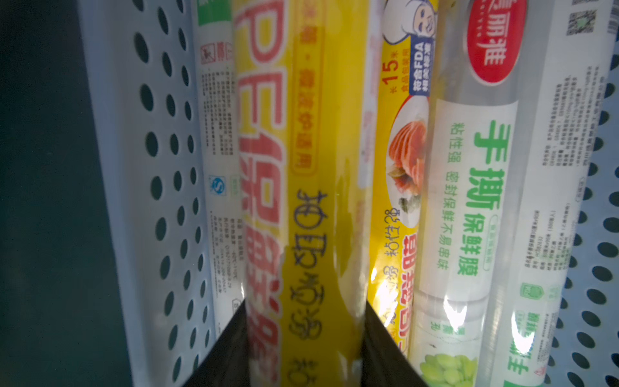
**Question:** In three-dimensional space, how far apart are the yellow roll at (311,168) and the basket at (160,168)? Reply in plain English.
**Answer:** My estimate is 2.4 in.

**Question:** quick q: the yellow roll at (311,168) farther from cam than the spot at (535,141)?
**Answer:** no

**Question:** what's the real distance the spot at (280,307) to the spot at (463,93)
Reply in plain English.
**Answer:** Best guess: 4.7 in.

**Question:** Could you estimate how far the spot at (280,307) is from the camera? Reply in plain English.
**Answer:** I'd say 2.4 in.

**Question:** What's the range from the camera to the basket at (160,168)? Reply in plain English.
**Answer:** The depth is 3.2 in.

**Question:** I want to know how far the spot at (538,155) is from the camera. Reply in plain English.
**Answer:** It's about 4.6 in away.

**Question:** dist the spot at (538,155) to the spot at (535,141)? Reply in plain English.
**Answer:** Best guess: 0.3 in.

